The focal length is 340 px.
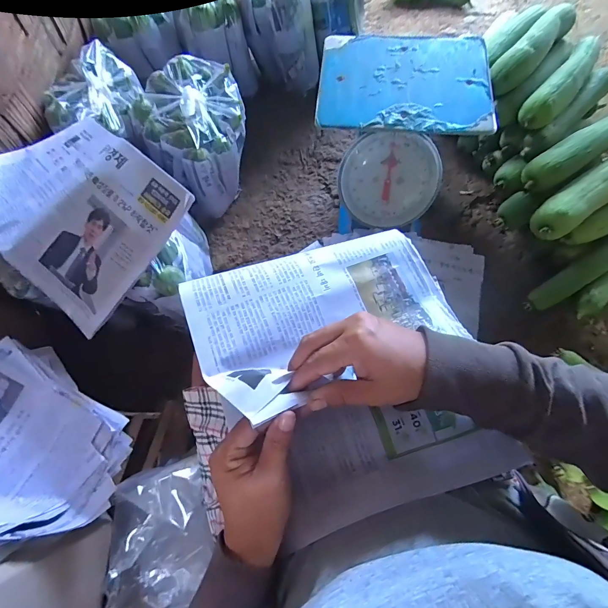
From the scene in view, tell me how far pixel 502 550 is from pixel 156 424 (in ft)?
1.969

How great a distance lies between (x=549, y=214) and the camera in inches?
23.50

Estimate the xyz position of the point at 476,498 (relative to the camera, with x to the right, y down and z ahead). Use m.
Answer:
(0.161, 0.182, 0.313)

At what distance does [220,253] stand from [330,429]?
1.935 feet

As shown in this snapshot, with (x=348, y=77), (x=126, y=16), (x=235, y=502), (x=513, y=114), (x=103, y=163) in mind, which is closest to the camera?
(x=235, y=502)

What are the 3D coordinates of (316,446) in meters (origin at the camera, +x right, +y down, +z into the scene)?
(0.012, 0.143, 0.336)

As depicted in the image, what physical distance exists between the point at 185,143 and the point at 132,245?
0.270m

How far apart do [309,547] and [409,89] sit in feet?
2.266

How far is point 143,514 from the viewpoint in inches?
21.37

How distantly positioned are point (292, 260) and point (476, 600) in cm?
32.9

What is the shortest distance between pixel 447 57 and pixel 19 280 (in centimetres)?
84.2

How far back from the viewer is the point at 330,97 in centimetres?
58.3

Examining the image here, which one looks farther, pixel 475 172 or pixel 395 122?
pixel 475 172

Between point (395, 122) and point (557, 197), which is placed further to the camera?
point (557, 197)

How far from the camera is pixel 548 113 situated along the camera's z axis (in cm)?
64.1

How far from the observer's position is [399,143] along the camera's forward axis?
0.674 meters

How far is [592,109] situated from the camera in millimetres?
730

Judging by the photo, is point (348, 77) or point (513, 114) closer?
point (348, 77)

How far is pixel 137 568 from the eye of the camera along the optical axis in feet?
1.919

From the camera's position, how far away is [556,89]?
2.062ft

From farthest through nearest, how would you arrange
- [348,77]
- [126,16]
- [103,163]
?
[126,16] > [348,77] > [103,163]

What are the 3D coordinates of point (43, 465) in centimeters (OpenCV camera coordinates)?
(-38.0, 23.6, 48.9)

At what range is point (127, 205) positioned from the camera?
522mm
